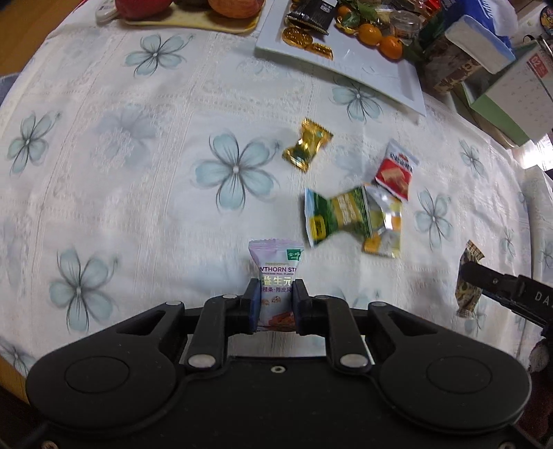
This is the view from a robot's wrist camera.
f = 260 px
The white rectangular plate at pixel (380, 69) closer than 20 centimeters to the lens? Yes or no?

No

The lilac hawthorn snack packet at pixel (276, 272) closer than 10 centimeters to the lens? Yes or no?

No

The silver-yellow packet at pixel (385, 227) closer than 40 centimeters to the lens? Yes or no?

Yes

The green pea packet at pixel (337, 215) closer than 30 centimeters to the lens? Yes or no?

Yes

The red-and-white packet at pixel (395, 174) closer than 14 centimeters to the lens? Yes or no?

No

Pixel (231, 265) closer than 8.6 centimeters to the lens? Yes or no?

No

